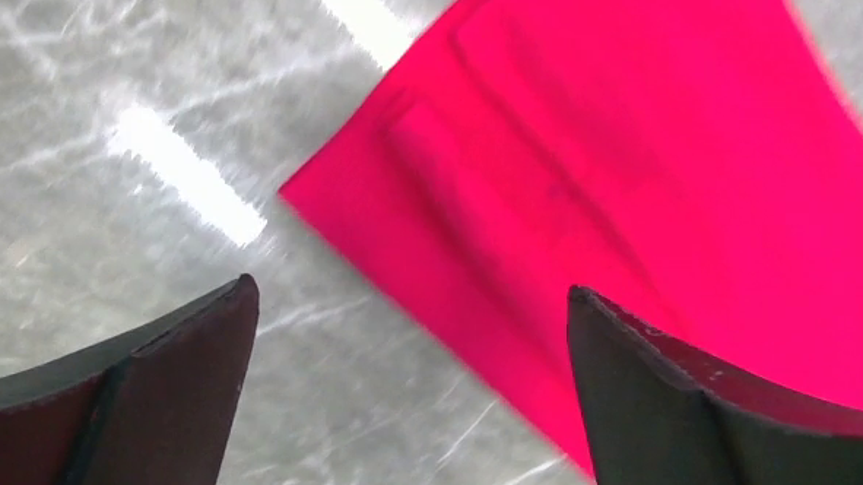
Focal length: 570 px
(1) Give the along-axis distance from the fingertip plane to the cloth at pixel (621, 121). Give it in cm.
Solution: About 12.4 centimetres.
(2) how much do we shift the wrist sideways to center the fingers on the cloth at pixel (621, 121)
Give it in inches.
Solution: Right: 3.6 inches.
